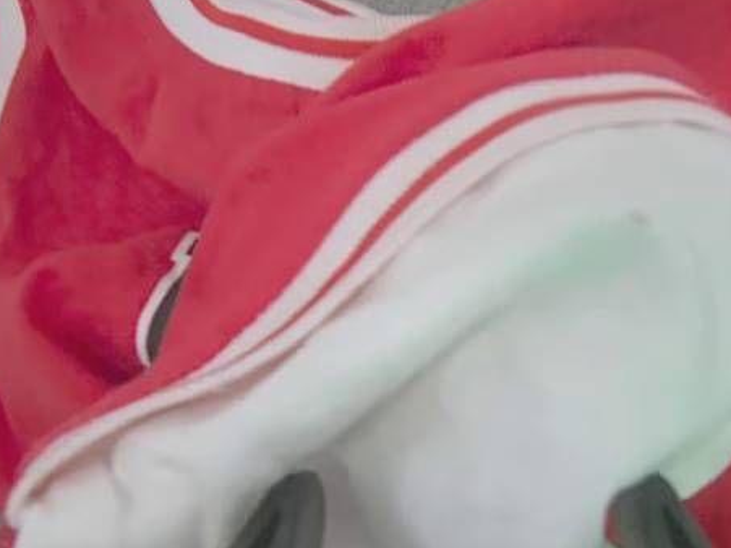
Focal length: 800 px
Query: From the camera, how far is point column 242, row 67 (centimeters)? No need to be exact.
Result: 18 centimeters
Query: I'd like to know which is nearer the camera: point column 21, row 342 or point column 247, row 15.
Result: Point column 21, row 342
Query: Looking at this photo, what's the depth of point column 4, row 81 (centimeters)? No need to be exact.
Result: 20 centimeters
